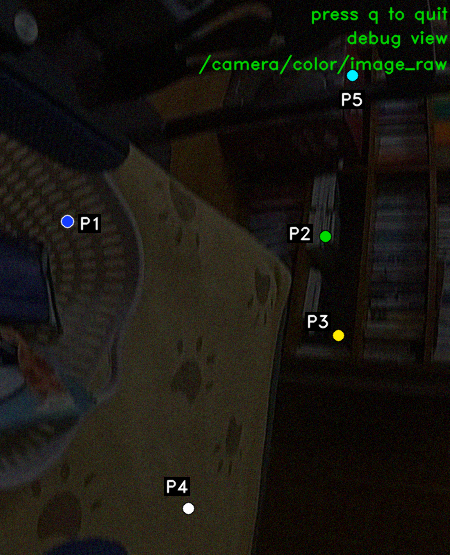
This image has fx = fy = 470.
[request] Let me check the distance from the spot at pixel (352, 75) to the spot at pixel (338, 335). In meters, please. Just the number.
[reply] 1.1
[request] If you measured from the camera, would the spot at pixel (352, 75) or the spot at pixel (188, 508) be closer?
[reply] spot at pixel (188, 508)
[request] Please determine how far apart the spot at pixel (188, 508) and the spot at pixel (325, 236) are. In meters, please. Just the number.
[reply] 1.5
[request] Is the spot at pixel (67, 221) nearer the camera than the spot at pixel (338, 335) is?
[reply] Yep
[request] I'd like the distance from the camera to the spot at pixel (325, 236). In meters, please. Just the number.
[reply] 1.8
